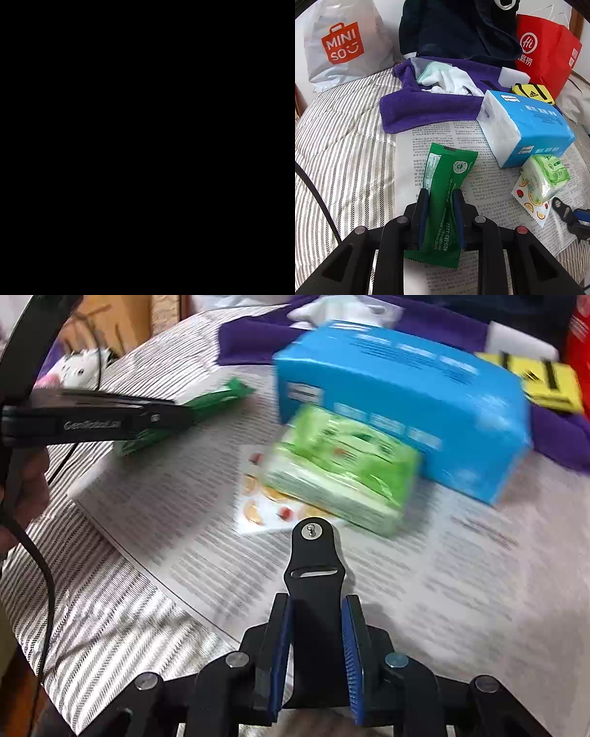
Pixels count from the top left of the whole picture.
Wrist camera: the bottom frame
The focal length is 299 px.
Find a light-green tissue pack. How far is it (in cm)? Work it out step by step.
Location: (348, 465)
Opposite edges: (278, 441), (410, 494)
Apparent size = sqrt((410 - 278)^2 + (494 - 441)^2) = 142 px
Actual size: about 7.3 cm
Depth = focal length * actual size / apparent size = 299 * 7.3 / 142 = 15.4 cm
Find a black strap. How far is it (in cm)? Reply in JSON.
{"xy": [315, 557], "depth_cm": 13.9}
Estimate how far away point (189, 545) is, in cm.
15.2
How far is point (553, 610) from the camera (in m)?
0.12
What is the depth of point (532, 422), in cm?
18.0
